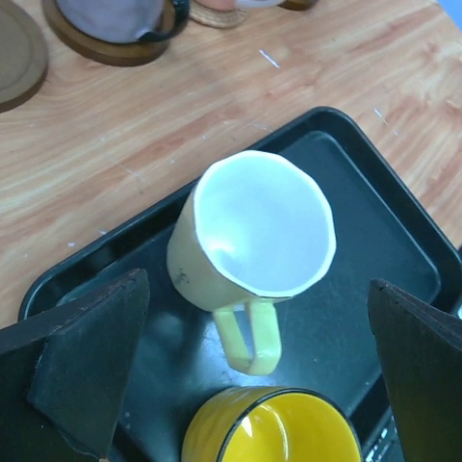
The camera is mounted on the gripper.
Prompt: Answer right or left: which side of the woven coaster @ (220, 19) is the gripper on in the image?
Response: right

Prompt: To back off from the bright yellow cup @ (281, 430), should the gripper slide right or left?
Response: left

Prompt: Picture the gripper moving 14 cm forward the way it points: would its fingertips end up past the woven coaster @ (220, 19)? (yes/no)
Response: no

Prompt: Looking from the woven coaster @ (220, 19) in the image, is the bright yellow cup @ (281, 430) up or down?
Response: down

